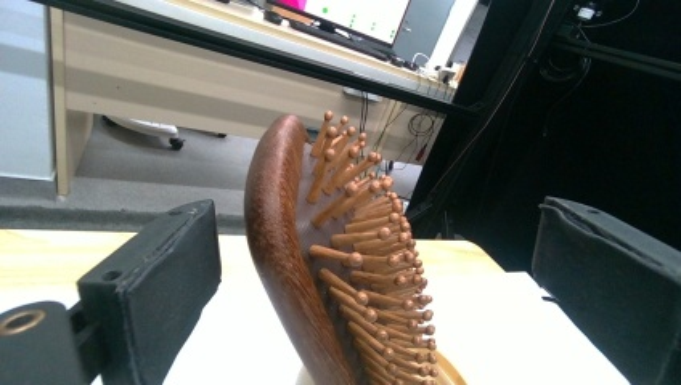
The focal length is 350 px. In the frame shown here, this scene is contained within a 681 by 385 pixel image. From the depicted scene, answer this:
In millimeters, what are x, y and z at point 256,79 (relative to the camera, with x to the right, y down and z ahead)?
(-305, -406, 1246)

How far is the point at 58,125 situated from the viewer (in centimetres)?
107.9

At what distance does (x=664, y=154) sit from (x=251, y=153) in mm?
1746

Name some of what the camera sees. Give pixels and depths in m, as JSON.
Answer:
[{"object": "brush", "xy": [322, 257], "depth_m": 0.073}]

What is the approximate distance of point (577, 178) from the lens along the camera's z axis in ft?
3.999

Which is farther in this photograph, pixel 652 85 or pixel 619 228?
pixel 652 85

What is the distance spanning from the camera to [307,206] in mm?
82

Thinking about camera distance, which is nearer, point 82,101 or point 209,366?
point 209,366

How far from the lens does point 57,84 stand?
3.359 feet

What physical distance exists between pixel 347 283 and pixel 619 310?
0.055 meters

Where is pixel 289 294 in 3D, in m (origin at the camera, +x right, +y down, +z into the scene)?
(-0.011, 0.021, 0.072)

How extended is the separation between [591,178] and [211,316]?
1321 millimetres

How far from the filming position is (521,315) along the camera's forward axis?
430mm

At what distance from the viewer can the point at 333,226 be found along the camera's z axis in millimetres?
80

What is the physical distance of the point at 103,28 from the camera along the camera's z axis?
998 millimetres

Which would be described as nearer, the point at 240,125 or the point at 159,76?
the point at 159,76

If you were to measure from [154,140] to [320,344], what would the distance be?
190.8 centimetres

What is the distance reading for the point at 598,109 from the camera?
1158 millimetres
